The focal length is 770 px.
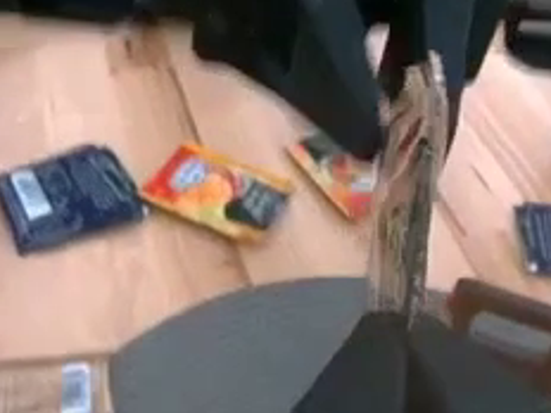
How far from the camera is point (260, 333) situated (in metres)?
0.391

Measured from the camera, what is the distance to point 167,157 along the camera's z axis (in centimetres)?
48.2

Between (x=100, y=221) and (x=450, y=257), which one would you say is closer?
(x=100, y=221)

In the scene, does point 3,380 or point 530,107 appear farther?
point 530,107

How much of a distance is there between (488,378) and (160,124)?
1.443 feet

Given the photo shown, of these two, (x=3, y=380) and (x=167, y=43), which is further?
(x=167, y=43)

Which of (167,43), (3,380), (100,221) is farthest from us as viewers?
(167,43)

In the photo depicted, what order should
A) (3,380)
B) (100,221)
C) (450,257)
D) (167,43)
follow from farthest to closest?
(167,43) → (450,257) → (100,221) → (3,380)

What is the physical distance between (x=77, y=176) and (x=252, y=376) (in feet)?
0.514

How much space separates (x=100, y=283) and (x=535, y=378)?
0.223 meters

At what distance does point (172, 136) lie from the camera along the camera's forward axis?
498 millimetres

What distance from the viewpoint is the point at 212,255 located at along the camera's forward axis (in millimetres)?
429

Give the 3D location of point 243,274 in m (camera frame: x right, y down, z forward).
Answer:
(-0.017, 0.037, 0.422)

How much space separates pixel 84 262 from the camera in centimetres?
41.0

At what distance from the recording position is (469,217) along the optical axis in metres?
0.490

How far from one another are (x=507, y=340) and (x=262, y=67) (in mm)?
222

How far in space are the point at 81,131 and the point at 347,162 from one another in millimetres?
169

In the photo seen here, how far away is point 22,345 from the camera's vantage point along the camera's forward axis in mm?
367

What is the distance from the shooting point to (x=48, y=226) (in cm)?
41.3

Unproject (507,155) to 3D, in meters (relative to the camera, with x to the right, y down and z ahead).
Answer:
(0.168, -0.037, 0.548)

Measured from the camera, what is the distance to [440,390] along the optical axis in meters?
0.079

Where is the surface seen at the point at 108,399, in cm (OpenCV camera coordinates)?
(-7.2, 8.4, 33.7)

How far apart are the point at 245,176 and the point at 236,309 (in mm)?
103
